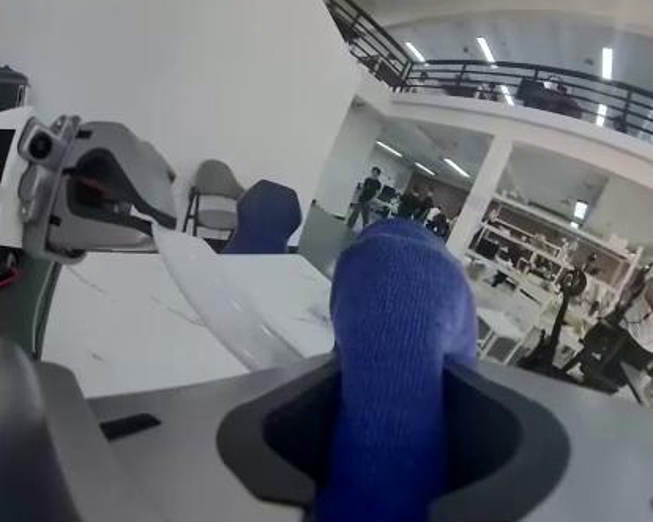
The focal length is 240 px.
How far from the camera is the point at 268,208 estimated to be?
165.9 cm

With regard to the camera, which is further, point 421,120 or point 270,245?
point 421,120

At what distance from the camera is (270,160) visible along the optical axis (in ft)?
6.849

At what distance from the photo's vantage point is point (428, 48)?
475.0 centimetres

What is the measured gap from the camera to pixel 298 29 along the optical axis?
1509mm

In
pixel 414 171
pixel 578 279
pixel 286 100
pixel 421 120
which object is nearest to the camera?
pixel 578 279

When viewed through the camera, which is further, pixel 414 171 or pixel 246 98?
pixel 414 171

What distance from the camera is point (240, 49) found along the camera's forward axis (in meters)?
1.428

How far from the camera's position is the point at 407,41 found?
16.241 ft

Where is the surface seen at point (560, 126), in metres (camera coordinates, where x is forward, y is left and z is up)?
(1.589, -2.578, 1.533)

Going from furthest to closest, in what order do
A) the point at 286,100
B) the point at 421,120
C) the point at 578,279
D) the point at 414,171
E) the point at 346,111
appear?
the point at 414,171, the point at 421,120, the point at 346,111, the point at 286,100, the point at 578,279

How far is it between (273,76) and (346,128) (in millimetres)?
3794

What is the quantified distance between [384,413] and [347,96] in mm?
2625

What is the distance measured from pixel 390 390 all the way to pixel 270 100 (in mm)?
2241

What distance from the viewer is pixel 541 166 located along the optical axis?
2.526 metres

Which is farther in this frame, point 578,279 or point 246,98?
point 246,98

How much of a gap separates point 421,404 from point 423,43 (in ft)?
26.246

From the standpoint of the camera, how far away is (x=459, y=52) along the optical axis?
4.236 meters

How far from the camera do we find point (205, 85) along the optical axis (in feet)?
4.840

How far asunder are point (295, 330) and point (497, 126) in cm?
342.2

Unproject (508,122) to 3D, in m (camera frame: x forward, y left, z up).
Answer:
(2.136, -2.247, 1.797)

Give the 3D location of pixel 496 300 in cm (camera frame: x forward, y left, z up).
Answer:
(269.1, -226.0, -59.9)

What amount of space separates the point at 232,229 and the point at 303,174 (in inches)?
38.32
